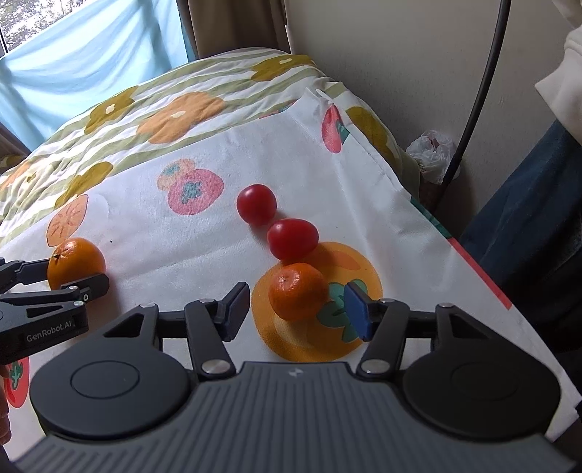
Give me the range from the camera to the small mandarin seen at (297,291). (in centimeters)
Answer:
about 14 centimeters
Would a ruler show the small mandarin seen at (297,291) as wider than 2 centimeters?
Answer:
yes
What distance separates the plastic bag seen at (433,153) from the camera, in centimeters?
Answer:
about 63 centimeters
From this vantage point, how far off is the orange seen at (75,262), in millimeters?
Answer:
about 160 millimeters
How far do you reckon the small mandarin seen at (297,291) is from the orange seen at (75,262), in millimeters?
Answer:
about 175 millimeters
